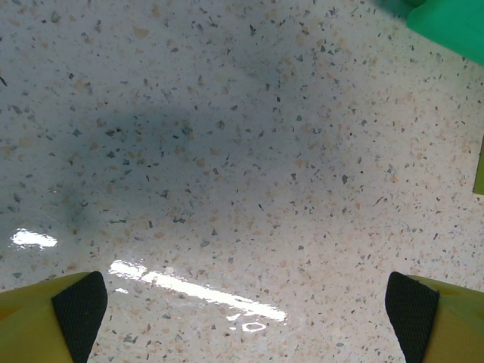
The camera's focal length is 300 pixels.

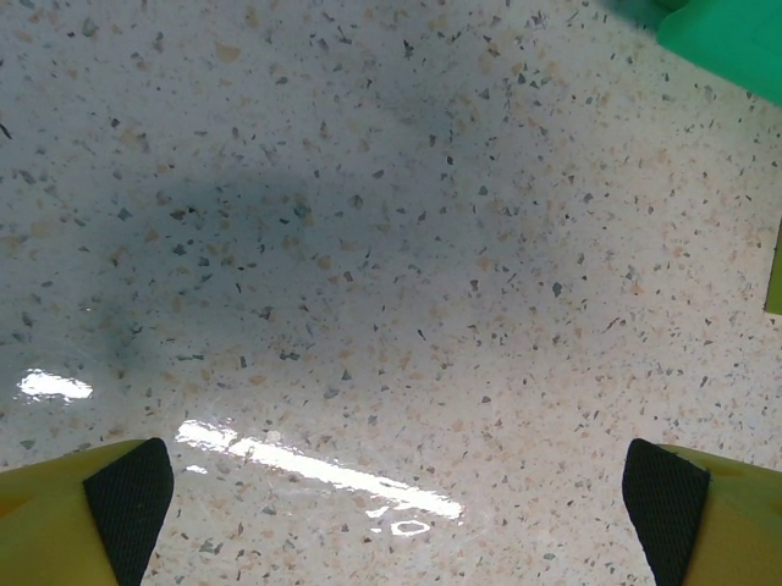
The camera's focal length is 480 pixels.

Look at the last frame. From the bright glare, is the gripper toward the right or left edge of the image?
Right
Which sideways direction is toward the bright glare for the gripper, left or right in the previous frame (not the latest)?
Left
